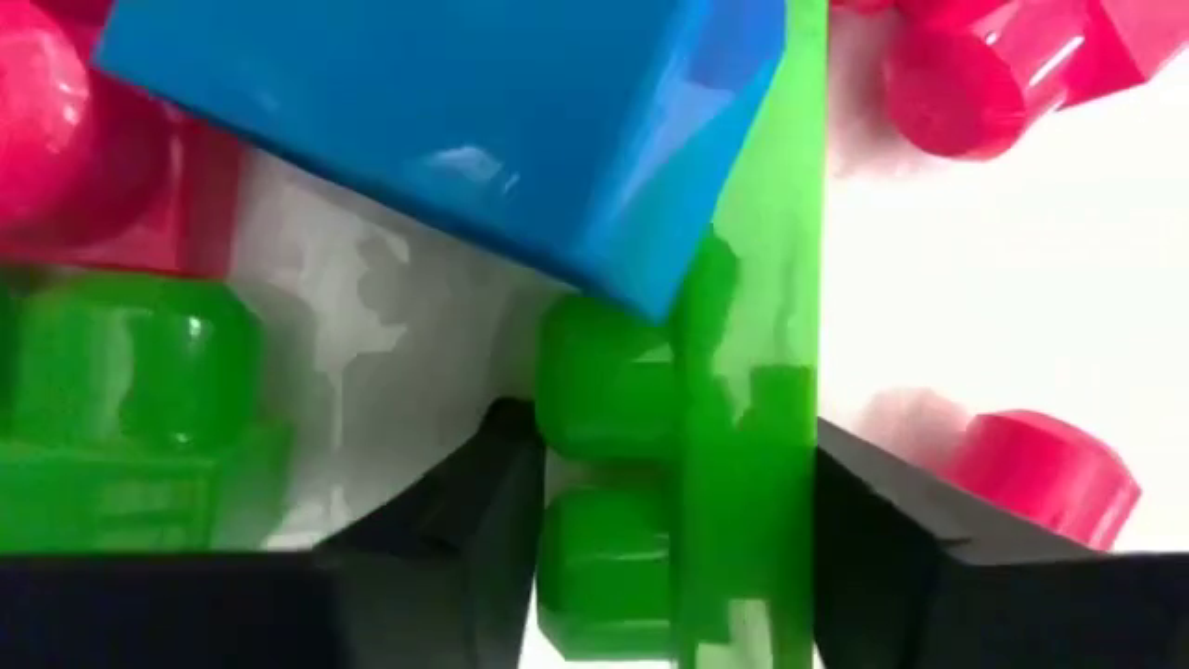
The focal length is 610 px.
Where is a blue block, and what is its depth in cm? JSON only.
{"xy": [465, 112], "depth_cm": 6.1}
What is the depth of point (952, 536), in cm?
6.2
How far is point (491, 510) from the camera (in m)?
0.069
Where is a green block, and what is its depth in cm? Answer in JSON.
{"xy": [692, 487], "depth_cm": 8.4}
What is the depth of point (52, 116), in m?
0.072
